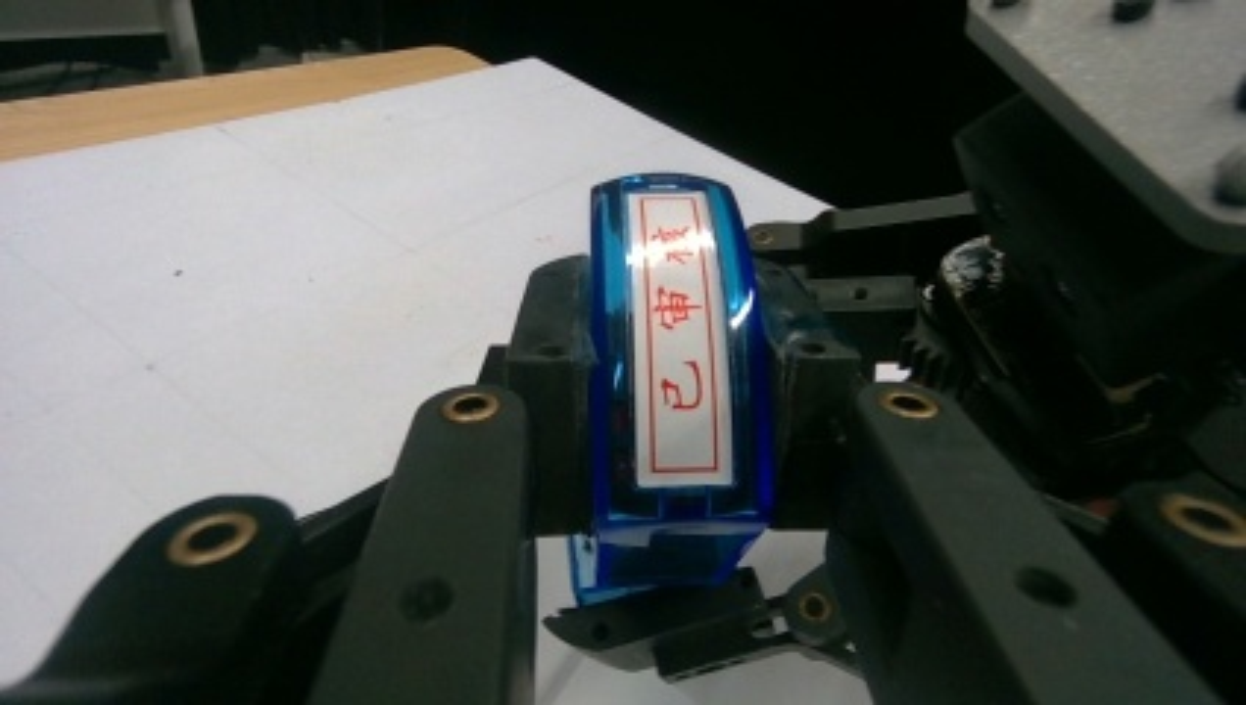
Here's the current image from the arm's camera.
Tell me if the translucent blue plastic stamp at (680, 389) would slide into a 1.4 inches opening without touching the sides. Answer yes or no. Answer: yes
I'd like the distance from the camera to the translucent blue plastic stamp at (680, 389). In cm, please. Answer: Its depth is about 8.7 centimeters.
